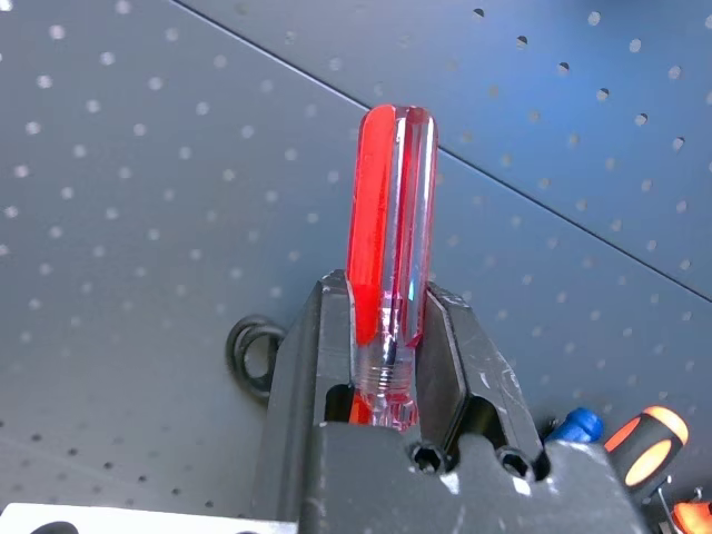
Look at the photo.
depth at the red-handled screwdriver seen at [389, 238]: 0.116 m
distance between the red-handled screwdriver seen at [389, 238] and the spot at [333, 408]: 0.052 m
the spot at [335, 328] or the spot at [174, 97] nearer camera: the spot at [335, 328]
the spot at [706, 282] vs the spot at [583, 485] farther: the spot at [706, 282]
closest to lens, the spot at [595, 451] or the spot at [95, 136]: the spot at [595, 451]
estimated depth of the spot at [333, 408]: 0.077 m
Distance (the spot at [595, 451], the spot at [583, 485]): 0.009 m
